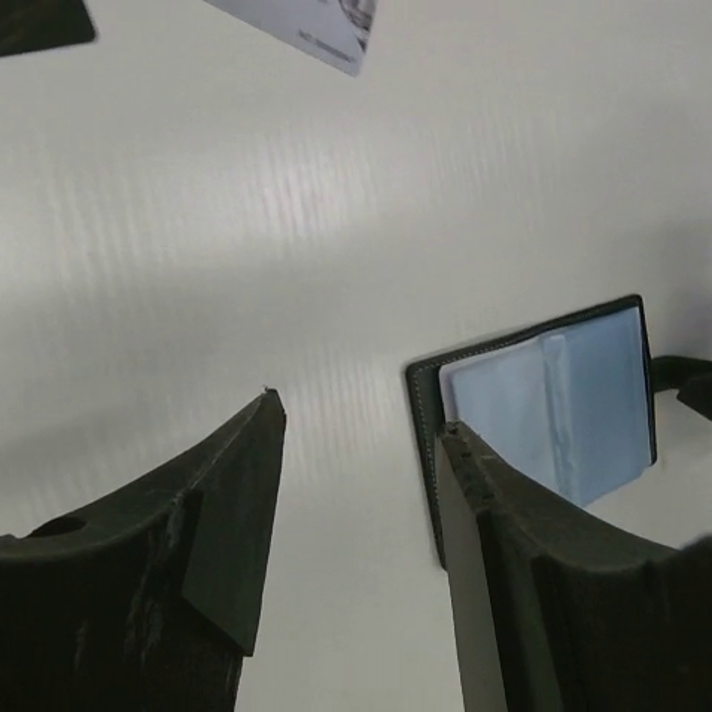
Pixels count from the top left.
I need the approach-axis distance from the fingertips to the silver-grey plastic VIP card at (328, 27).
165 millimetres
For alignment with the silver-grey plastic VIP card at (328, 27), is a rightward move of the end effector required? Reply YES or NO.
NO
